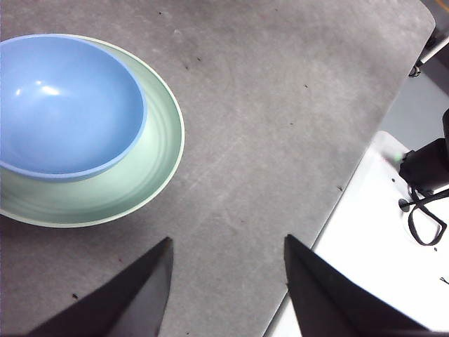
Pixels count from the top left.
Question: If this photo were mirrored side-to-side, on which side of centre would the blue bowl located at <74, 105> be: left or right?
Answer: right

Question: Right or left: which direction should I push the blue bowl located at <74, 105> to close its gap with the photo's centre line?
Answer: right

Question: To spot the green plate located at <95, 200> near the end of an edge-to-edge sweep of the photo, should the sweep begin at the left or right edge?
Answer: right

